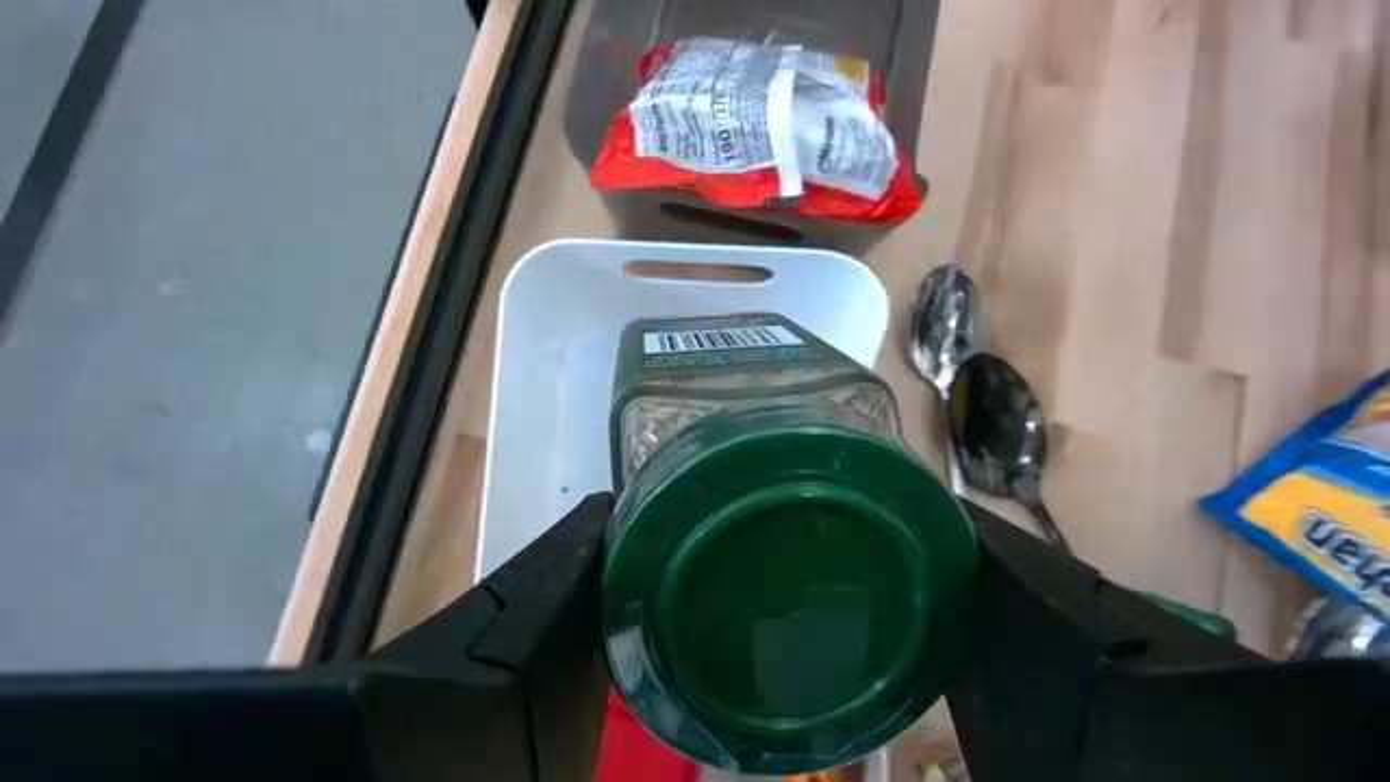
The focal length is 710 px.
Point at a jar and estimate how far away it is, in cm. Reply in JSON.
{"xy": [789, 544], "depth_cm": 8.0}
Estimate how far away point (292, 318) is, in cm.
123.4
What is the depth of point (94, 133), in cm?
131.3
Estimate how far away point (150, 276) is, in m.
1.256
